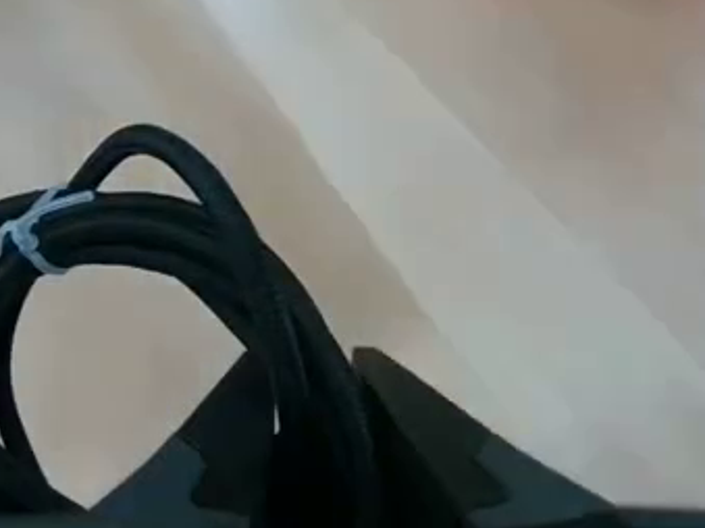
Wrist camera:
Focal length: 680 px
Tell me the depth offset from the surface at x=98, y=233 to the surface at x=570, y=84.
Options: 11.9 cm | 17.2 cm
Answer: 11.9 cm
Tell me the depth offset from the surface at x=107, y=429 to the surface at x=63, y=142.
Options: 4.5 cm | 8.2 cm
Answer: 8.2 cm
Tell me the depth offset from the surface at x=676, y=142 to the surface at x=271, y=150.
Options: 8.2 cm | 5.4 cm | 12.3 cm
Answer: 5.4 cm
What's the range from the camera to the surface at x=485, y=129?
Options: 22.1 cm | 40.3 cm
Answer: 22.1 cm
